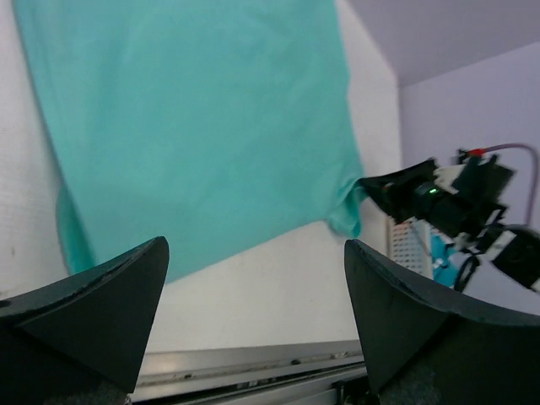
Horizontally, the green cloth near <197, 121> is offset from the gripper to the left.
